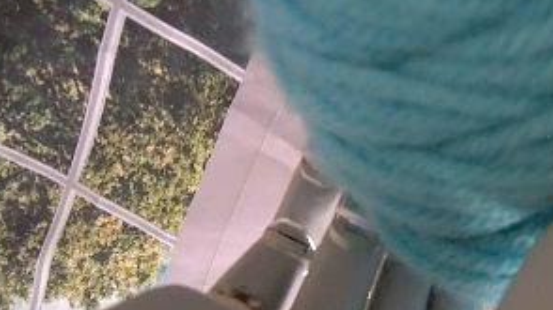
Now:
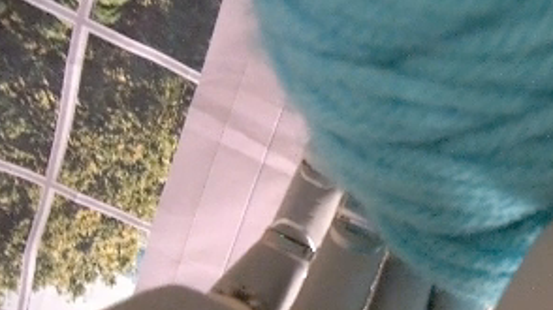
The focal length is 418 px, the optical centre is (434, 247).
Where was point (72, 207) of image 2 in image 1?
[92, 212]
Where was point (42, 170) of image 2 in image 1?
[64, 168]
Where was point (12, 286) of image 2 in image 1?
[23, 294]
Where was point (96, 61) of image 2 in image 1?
[132, 49]
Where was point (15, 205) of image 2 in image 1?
[34, 205]
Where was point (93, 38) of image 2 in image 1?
[130, 23]
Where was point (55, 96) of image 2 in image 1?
[85, 87]
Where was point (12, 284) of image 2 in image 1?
[23, 292]
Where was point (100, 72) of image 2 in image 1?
[135, 62]
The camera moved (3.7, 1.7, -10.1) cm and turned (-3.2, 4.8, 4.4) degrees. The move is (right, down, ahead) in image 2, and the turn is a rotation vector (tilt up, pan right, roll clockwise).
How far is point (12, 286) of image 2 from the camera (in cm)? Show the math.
Match in image 1: (23, 294)
Lens distortion: small
Corrected for the turn = (23, 294) rotated by (3.2, -4.8, -4.4) degrees = (-44, 309)
Parallax in x = -44 - 12 = -56 px
Pixels from centre = -44 - 434 = -478 px
Depth = (focal length * move right - pixels from centre * move ahead) / parallax = (418 * 3.7 - (-478) * (-10.1)) / (-56) = (1546.6 - 4827.8) / (-56) = -3281.2 / (-56) = 58.6 cm
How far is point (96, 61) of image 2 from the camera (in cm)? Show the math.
Match in image 1: (132, 49)
Lens distortion: small, but non-square pixels can throw off triangulation
Estimated depth ≈ 50.4 cm
